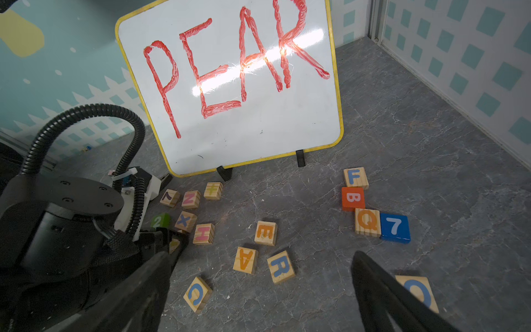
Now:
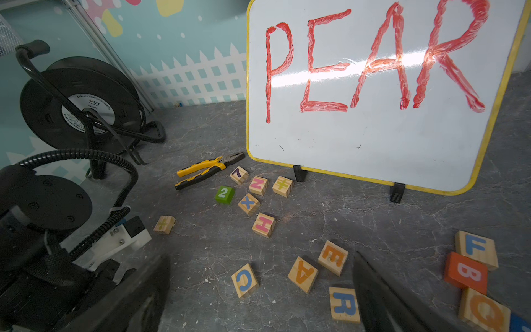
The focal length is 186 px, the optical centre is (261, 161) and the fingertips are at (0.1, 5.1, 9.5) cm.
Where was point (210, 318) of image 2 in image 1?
out of view
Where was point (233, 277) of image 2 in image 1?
[185, 296]
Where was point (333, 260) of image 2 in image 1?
[266, 235]
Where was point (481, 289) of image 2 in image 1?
[361, 205]
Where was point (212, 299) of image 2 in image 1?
[171, 329]
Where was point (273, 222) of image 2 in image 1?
[211, 227]
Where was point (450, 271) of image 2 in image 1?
[343, 202]
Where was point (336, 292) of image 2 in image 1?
[273, 260]
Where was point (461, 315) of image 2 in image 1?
[355, 230]
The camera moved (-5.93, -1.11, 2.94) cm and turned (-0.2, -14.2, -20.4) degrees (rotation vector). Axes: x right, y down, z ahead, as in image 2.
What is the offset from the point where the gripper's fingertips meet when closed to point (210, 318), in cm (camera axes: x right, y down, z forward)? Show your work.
Match in image 1: out of view, so can't triangulate
Depth by eye ~ 25.8 cm
Right of the camera ~ -7.1 cm
Down from the camera ~ 20.4 cm
From the fingertips = (right, down, depth) - fingertips = (-7.1, 20.4, 25.8) - (0.1, 5.1, 9.5) = (-7.2, 15.3, 16.3) cm
Is that point where the fingertips would close? no
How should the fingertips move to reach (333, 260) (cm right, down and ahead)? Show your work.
Match in image 1: (266, 235)
Lens distortion: small
Without the rotation = (266, 235) rotated by (0.2, 14.2, 20.4) degrees = (285, 241)
Shift in x = 285 - 333 = -48 px
Pixels from centre = 285 - 261 = 24 px
Depth = (focal length * move right - pixels from centre * move ahead) / shift = (186 * (-5.93) - 24 * 2.94) / (-48) = (-1102.98 - 70.56) / (-48) = -1173.54 / (-48) = 24.4 cm
Right of the camera ~ 9.5 cm
Down from the camera ~ 12.3 cm
From the fingertips = (right, down, depth) - fingertips = (9.5, 12.3, 24.4) - (0.1, 5.1, 9.5) = (9.4, 7.2, 14.9) cm
Is that point where the fingertips would close? no
